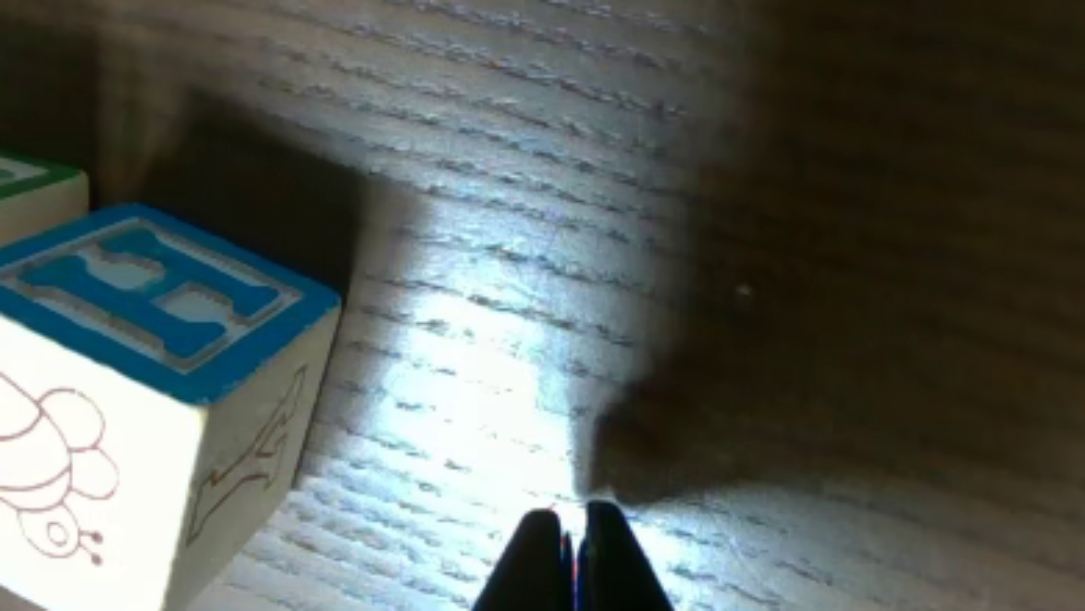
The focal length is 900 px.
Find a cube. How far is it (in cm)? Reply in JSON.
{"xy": [126, 345], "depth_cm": 8.3}
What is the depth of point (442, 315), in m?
0.10
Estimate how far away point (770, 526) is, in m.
0.10
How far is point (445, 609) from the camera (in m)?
0.11
